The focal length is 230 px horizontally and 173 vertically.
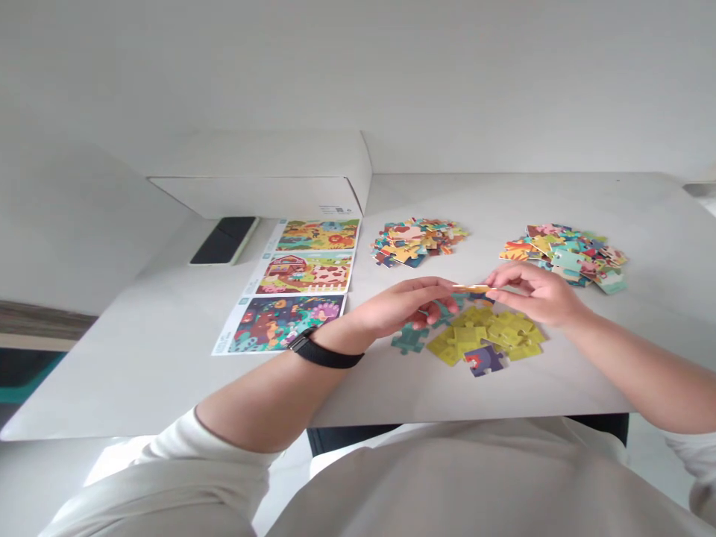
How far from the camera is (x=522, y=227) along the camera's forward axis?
0.43m

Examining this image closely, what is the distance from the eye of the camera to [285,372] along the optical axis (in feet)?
0.94

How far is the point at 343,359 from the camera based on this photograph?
29.6 centimetres

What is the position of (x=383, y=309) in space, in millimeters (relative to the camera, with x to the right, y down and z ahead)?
(30, 63, 277)

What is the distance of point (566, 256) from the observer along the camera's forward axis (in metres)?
0.34

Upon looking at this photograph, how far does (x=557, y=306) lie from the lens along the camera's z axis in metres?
0.21

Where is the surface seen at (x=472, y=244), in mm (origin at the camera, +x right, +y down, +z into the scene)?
(229, -66, 438)

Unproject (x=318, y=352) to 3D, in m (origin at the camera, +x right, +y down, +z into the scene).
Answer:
(-0.040, 0.125, 0.288)

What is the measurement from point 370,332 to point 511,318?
225 millimetres

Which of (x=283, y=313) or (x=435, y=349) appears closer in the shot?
(x=435, y=349)

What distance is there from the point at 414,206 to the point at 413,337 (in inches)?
15.51

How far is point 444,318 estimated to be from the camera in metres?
0.36

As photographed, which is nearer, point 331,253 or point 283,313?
point 283,313

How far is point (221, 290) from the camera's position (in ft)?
1.84

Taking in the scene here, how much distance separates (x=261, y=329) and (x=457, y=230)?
0.42 meters

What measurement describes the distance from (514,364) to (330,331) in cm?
26.1

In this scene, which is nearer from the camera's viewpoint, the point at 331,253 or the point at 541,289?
the point at 541,289

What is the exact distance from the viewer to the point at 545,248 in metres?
0.36

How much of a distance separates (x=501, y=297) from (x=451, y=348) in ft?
0.45

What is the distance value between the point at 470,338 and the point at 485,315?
5.7 cm

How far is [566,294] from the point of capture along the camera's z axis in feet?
0.70
